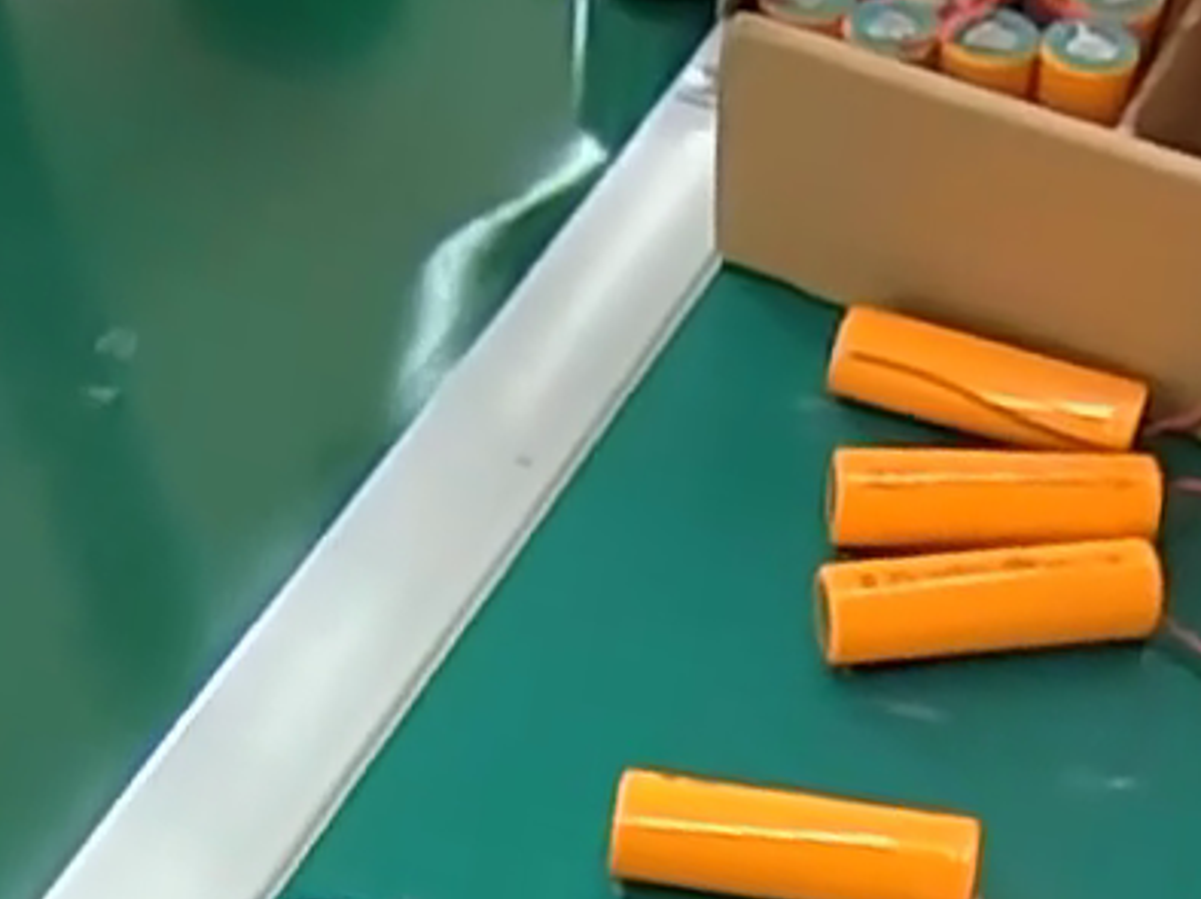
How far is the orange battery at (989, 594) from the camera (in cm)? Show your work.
Endpoints: (818, 616), (1164, 588)
True span ≈ 7.5 cm
Apparent span = √((1164 − 818)² + (616 − 588)²) = 347 px
Focal length ≈ 2000 px
Distance from the camera = focal length × true span ÷ apparent span = 2000 × 7.5 ÷ 347 = 43.2 cm
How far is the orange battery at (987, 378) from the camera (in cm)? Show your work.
Endpoints: (832, 345), (1139, 432)
True span ≈ 7.4 cm
Apparent span = √((1139 − 832)² + (432 − 345)²) = 319 px
Distance from the camera = focal length × true span ÷ apparent span = 2000 × 7.4 ÷ 319 = 46.4 cm
